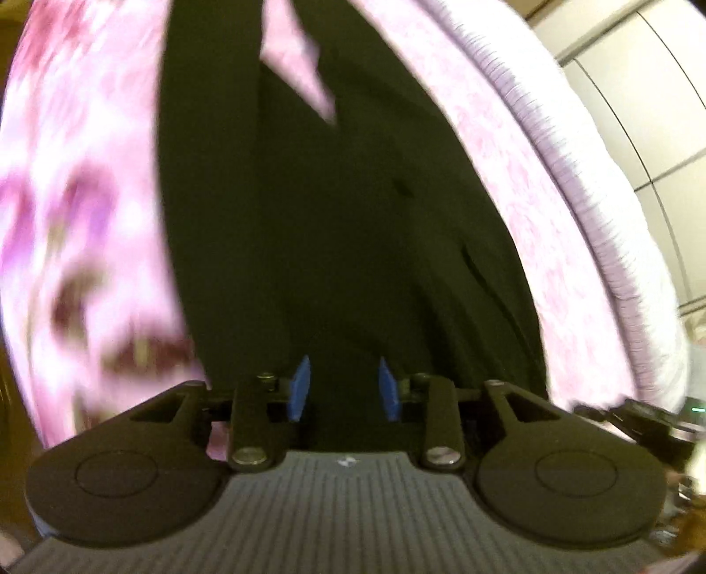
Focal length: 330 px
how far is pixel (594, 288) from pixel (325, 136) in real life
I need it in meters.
0.660 meters
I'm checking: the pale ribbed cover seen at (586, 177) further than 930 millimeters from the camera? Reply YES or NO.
NO
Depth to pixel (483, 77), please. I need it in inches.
26.2 inches
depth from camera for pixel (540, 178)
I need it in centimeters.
61.1 centimeters
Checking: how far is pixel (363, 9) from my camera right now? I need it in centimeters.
52.8 centimeters
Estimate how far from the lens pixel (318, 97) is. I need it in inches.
13.9 inches
